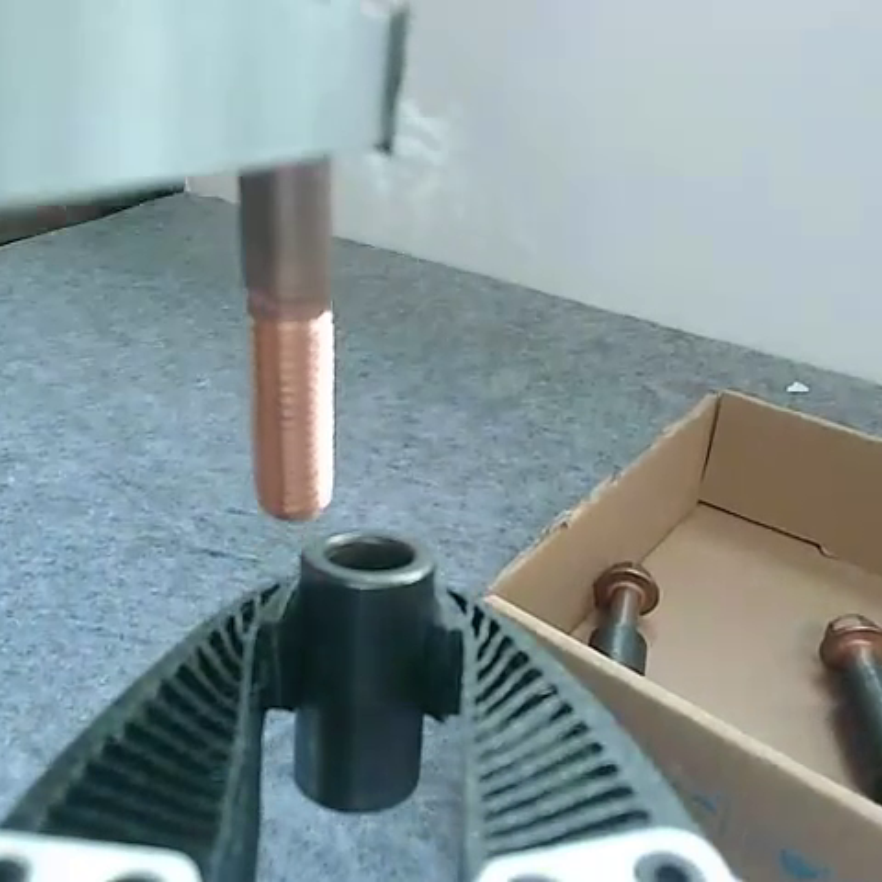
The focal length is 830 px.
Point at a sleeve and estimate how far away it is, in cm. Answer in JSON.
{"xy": [362, 682], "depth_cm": 11.2}
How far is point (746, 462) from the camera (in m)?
0.32
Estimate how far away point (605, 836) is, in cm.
7.7
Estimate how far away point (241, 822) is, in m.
0.08
